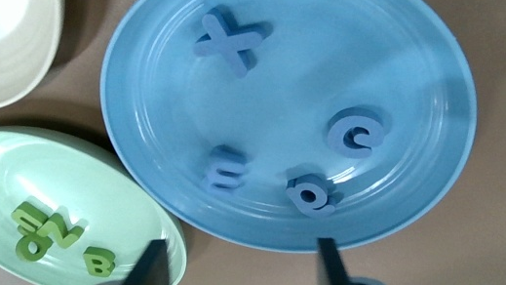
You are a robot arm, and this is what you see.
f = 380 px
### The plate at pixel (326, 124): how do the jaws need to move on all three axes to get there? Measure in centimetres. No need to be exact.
right 4, up 5, forward 6

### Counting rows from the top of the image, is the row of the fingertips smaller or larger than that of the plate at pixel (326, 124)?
Larger

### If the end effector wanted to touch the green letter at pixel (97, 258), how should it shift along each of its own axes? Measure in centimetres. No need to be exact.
left 14, down 8, forward 16

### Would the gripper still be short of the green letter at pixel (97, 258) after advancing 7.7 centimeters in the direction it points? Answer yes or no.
Yes

